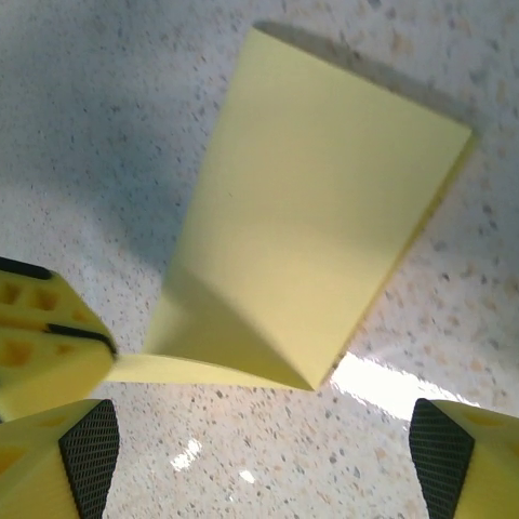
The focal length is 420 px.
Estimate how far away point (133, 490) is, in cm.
27.0
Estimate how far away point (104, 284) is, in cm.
26.8
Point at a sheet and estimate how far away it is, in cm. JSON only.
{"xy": [310, 216], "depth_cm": 14.5}
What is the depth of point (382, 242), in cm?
12.7
